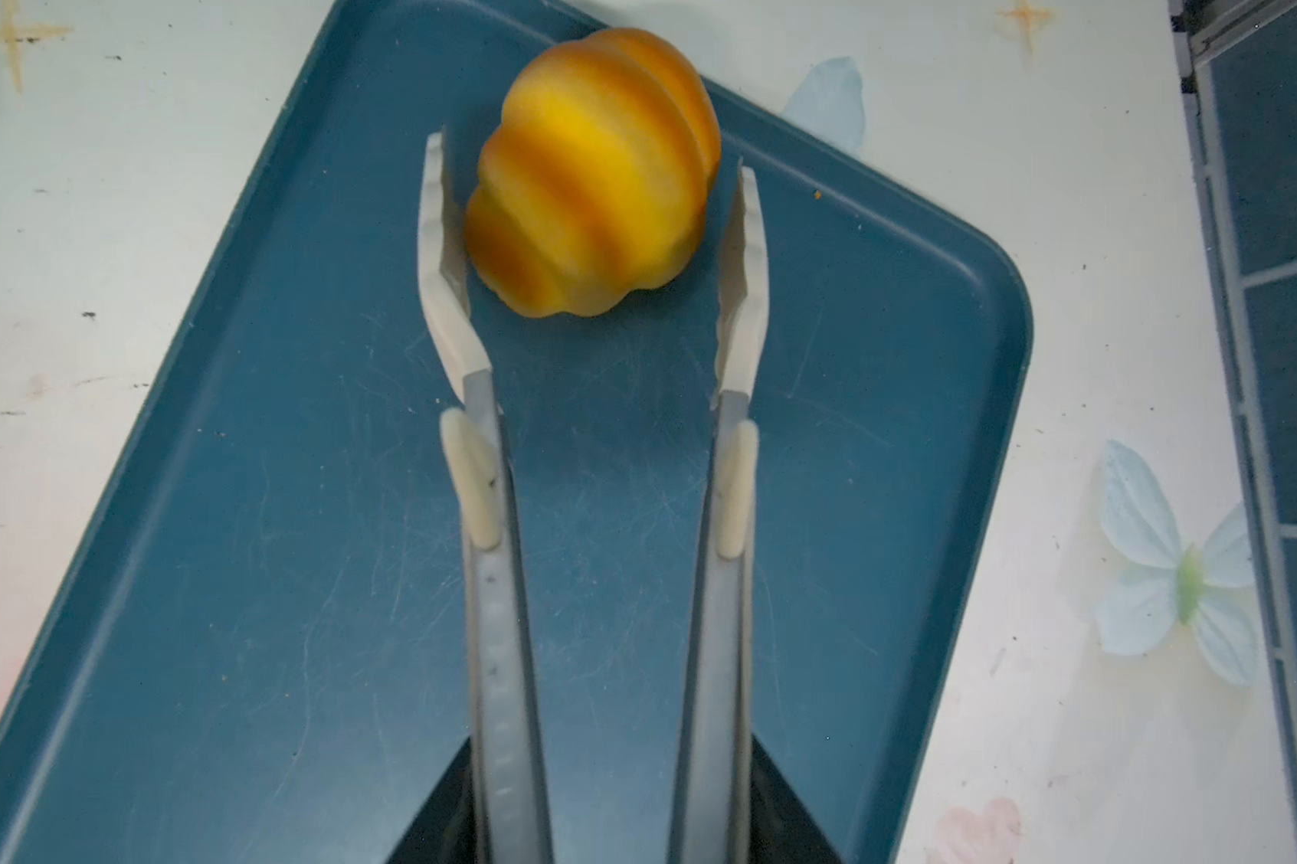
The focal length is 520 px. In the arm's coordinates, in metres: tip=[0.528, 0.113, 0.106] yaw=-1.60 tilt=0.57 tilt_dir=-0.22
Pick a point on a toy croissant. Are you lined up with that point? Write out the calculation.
Toy croissant: at (591, 171)
Spot straight below the gripper: (567, 649)
Gap right in the picture ≈ 0.002 m
Gap up in the picture ≈ 0.127 m
Picture right, in the arm's axes = (cos(yaw), sin(yaw)) = (cos(-1.60), sin(-1.60)) = (-0.029, -1.000)
Picture up, in the arm's axes = (-sin(yaw), cos(yaw)) = (1.000, -0.029)
Move = gap right × picture right + gap up × picture up = 0.002 × (-0.029, -1.000) + 0.127 × (1.000, -0.029) = (0.127, -0.006) m
Target = tip + move = (0.528, 0.113) + (0.127, -0.006) = (0.655, 0.107) m
Distance to move = √(0.127² + (-0.006)²) = 0.127 m
Lined up (within 0.02 m)? 0.127 ≥ 0.02, so no
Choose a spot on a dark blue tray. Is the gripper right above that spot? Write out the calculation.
Dark blue tray: at (213, 577)
Spot straight below the gripper: (567, 649)
Gap right in the picture ≈ -0.109 m
Gap up in the picture ≈ 0.024 m
Picture right, in the arm's axes = (cos(yaw), sin(yaw)) = (cos(-1.60), sin(-1.60)) = (-0.029, -1.000)
Picture up, in the arm's axes = (-sin(yaw), cos(yaw)) = (1.000, -0.029)
Move = gap right × picture right + gap up × picture up = -0.109 × (-0.029, -1.000) + 0.024 × (1.000, -0.029) = (0.027, 0.108) m
Target = tip + move = (0.528, 0.113) + (0.027, 0.108) = (0.555, 0.221) m
Distance to move = √(0.027² + 0.108²) = 0.111 m
Lined up (within 0.02 m)? 0.111 ≥ 0.02, so no
